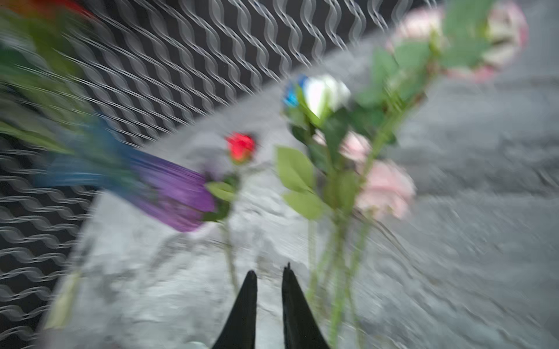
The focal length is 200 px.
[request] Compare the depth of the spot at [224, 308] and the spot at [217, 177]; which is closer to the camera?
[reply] spot at [224, 308]
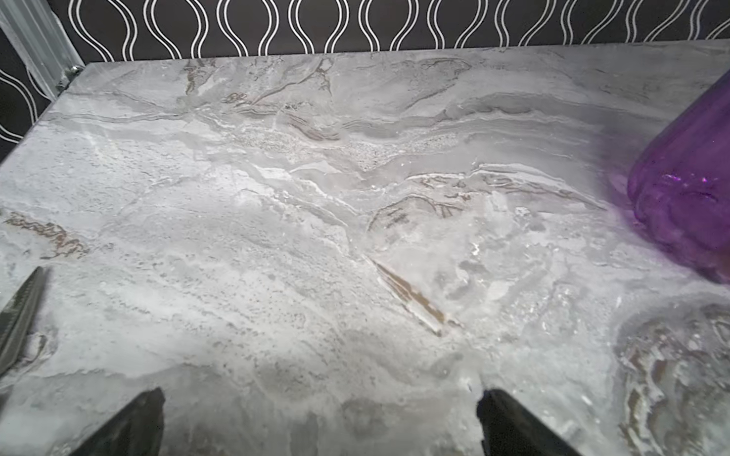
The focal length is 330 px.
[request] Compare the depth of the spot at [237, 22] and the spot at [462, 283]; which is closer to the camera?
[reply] spot at [462, 283]
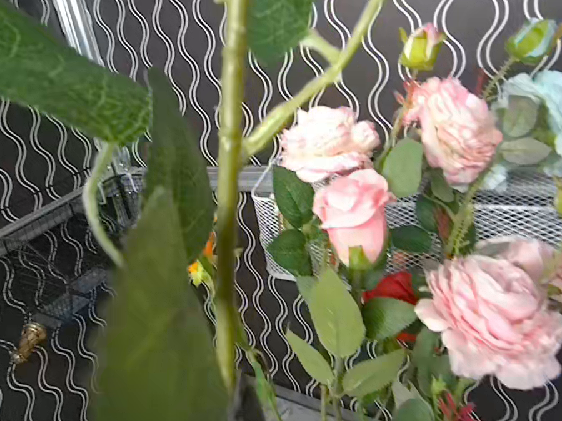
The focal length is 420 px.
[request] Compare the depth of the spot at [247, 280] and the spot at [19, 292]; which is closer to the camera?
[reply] spot at [19, 292]
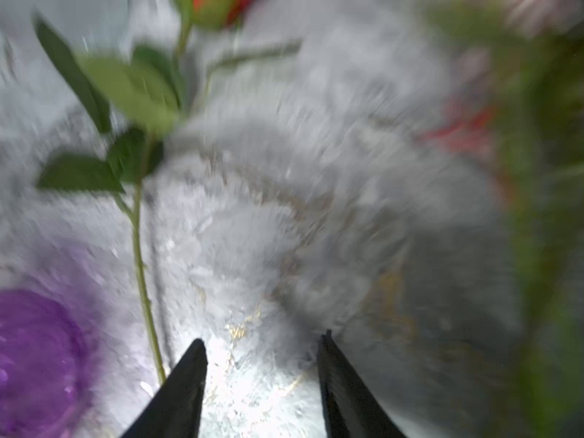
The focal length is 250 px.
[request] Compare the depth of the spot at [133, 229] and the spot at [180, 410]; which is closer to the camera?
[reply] spot at [180, 410]
